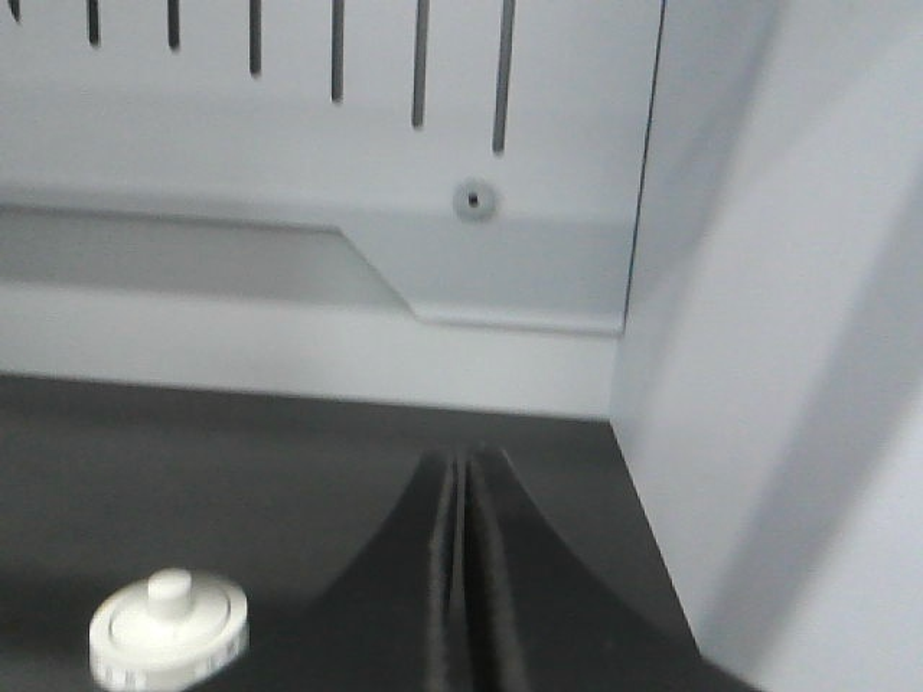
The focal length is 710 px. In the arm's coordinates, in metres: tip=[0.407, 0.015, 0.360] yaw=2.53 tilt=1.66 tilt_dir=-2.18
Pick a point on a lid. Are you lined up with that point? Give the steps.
Lid: pixel (168, 629)
Spot straight below the gripper: below the image
Gap right in the image ≈ -0.142 m
Gap up in the image ≈ 0.223 m
Image right, in the arm's axes = (cos(yaw), sin(yaw)) = (cos(2.53), sin(2.53)) = (-0.819, 0.574)
Image up, in the arm's axes = (-sin(yaw), cos(yaw)) = (-0.574, -0.819)
Move = gap right × image right + gap up × image up = -0.142 × (-0.819, 0.574) + 0.223 × (-0.574, -0.819) = (-0.012, -0.264) m
Goal = tip + move = (0.407, 0.015) + (-0.012, -0.264) = (0.395, -0.249) m
Distance to move = √((-0.012)² + (-0.264)²) = 0.264 m
Lined up (within 0.02 m)? 0.264 ≥ 0.02, so no
